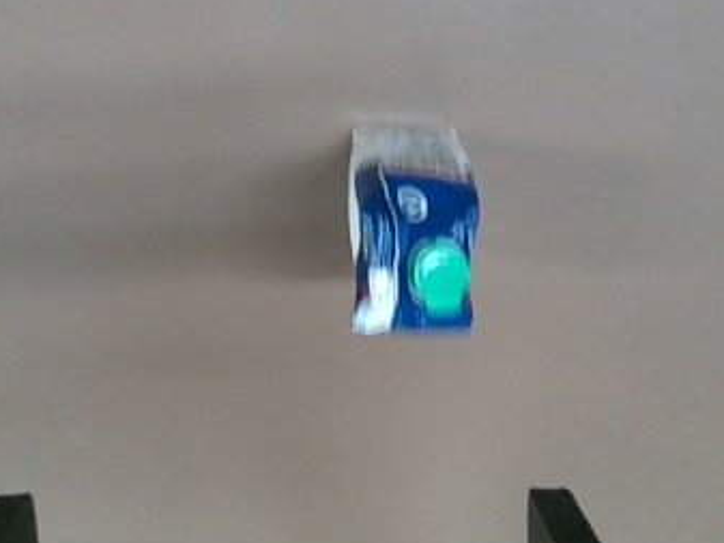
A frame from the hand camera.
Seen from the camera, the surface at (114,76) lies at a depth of 587 mm.
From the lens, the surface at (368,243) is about 439 mm away.
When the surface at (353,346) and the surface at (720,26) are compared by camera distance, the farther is the surface at (353,346).
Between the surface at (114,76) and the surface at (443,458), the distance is 396 mm.
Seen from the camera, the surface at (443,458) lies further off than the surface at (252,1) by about 126 mm.
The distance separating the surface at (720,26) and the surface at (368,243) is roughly 322 mm.
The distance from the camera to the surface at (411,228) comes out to 427 mm.
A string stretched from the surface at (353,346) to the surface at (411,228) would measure 248 mm.
